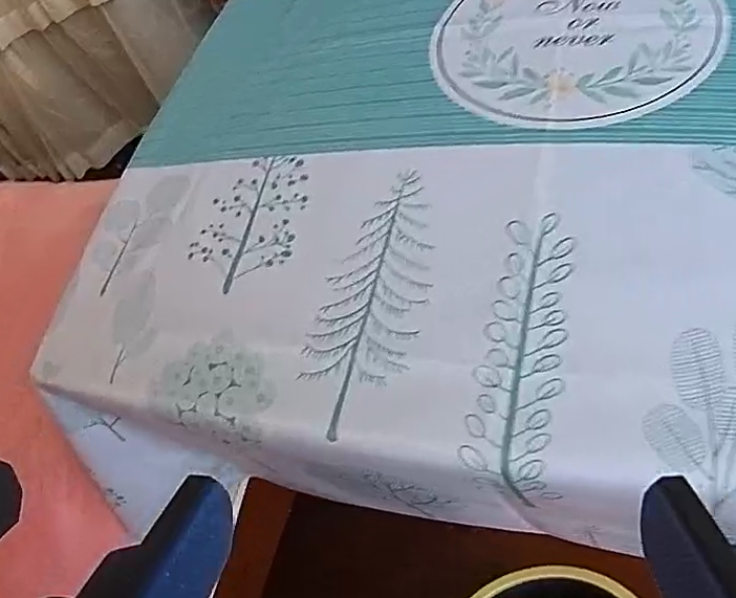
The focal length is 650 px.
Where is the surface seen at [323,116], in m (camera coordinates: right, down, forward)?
(-0.031, -0.122, 0.421)

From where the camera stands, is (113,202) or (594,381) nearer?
(594,381)

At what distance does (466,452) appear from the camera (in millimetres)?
266

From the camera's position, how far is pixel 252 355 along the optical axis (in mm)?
336

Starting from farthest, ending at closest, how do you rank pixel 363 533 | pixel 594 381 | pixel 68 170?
pixel 68 170, pixel 363 533, pixel 594 381

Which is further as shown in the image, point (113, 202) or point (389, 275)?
point (113, 202)

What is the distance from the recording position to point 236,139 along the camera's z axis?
44.2 cm

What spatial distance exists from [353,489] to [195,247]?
181mm

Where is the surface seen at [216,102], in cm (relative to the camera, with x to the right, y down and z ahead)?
(-12.1, -15.4, 48.1)

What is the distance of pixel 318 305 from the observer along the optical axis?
338mm

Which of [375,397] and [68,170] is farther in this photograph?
[68,170]

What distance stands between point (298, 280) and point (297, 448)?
0.315 ft

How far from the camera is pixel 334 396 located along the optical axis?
1.000 feet

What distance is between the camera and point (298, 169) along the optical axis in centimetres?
40.2

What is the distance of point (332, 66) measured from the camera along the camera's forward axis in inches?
17.74

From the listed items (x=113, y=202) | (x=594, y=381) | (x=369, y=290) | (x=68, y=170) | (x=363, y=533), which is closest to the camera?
(x=594, y=381)

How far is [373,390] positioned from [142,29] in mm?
1198

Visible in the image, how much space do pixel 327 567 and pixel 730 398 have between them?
30.63 inches

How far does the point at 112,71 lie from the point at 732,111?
4.383 feet

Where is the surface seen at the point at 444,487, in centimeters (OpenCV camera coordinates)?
(3.3, 8.6, 28.2)

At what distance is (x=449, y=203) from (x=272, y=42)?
0.257 meters

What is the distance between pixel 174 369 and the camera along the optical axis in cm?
35.1

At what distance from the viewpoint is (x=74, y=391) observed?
37.5 centimetres
